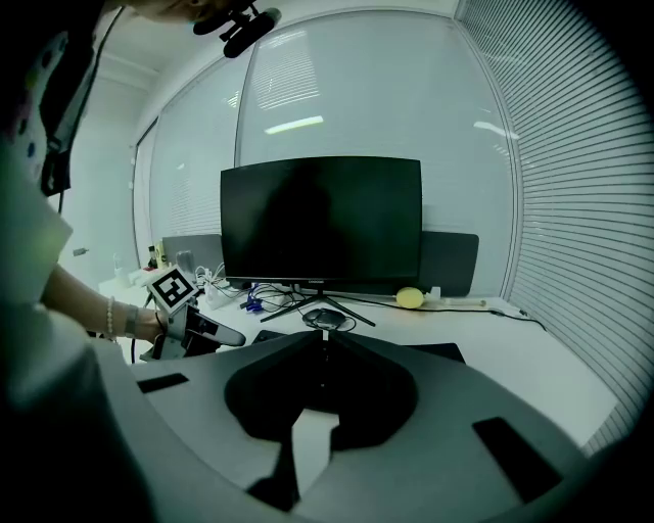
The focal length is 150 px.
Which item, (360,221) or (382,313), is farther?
(382,313)

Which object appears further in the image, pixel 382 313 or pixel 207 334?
pixel 382 313

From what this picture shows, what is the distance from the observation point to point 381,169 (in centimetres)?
38.8

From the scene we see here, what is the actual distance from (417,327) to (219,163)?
3.721 feet

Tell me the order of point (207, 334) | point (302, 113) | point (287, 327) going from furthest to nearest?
point (302, 113)
point (287, 327)
point (207, 334)

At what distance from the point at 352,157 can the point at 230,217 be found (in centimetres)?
40.8

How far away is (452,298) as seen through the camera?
48.6 cm

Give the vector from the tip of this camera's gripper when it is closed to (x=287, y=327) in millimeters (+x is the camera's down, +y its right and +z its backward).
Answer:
(146, -104, -301)

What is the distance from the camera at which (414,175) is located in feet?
1.26

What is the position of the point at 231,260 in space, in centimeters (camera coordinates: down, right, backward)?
(1.2, -31.2, -45.7)

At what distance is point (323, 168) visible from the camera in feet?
1.30

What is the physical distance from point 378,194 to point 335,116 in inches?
16.50

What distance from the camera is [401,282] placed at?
1.442 ft

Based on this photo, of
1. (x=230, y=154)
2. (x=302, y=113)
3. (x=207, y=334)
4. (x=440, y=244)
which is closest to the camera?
(x=207, y=334)

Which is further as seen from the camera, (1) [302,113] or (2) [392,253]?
(1) [302,113]

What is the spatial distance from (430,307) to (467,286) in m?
0.20

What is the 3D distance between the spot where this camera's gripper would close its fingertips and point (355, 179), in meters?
0.41

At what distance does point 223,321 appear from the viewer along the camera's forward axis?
1.369 ft

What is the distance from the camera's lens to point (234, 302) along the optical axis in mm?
528

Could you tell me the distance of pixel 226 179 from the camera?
41.4 cm

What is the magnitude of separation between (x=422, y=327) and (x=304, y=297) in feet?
1.31

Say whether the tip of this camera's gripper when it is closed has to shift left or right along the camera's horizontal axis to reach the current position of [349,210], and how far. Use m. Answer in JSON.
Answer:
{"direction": "right", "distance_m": 0.070}

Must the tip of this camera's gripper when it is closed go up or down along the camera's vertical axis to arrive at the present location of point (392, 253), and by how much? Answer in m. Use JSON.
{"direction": "up", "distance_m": 0.063}

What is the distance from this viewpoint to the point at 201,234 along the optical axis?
2.594ft

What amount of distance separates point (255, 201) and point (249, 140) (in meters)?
0.48

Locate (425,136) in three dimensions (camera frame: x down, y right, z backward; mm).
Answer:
(-455, 370, -433)

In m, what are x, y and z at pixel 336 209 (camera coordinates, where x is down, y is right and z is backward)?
(-0.130, 0.026, -0.414)
